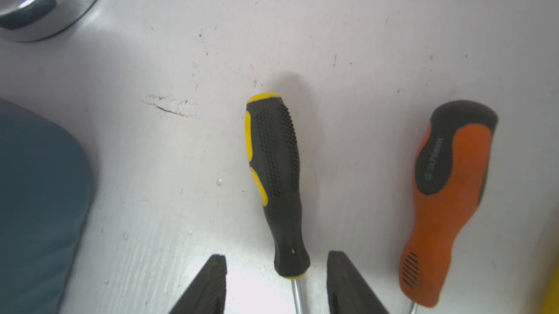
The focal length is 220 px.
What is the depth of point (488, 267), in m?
0.109
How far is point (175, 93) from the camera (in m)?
0.144
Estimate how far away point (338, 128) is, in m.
0.125
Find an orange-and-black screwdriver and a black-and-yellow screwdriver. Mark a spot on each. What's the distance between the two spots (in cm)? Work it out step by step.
Orange-and-black screwdriver: at (450, 168), depth ~ 9.4 cm
Black-and-yellow screwdriver: at (271, 142), depth ~ 10.7 cm
Difference across the image ~ 7.4 cm
Depth difference = 10.7 - 9.4 = 1.3 cm
Total distance = sqrt(difference across the image**2 + depth difference**2) = sqrt(7.4**2 + 1.3**2) = 7.5 cm
